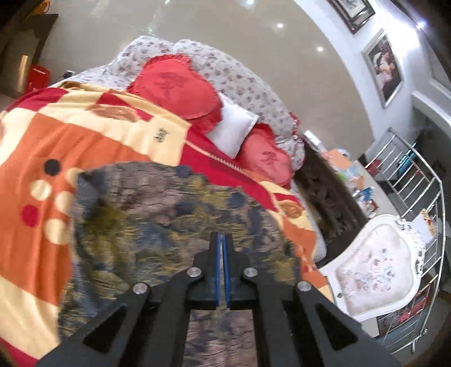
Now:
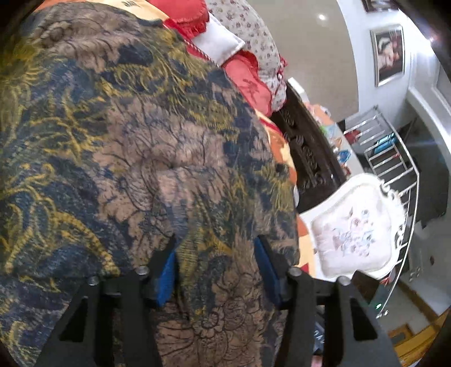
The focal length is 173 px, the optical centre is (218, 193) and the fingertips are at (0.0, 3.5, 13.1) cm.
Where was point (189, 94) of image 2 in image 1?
[219, 224]
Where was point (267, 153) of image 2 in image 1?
[275, 243]
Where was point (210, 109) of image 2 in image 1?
[232, 230]
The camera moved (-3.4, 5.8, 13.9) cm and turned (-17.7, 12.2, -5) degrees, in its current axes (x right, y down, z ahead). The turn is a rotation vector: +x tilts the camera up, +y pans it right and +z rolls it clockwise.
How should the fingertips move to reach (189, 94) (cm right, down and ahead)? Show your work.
Same point in image 1: (219, 224)
Lens distortion: too large to triangulate
Estimated depth ≈ 14.9 cm
Right of the camera ≈ -2.8 cm
Down from the camera ≈ -9.7 cm
Offset = (right, down, depth) − fingertips = (-2.8, -9.7, 14.9) − (0.0, 3.5, 13.1) = (-2.8, -13.2, 1.8) cm
Between the fingers? no
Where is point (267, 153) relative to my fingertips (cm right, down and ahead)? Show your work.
Same point in image 1: (275, 243)
Lens distortion: too large to triangulate
Estimated depth ≈ 24.6 cm
Right of the camera ≈ 7.2 cm
Down from the camera ≈ -5.9 cm
Offset = (right, down, depth) − fingertips = (7.2, -5.9, 24.6) − (0.0, 3.5, 13.1) = (7.2, -9.4, 11.5) cm
Between the fingers? no
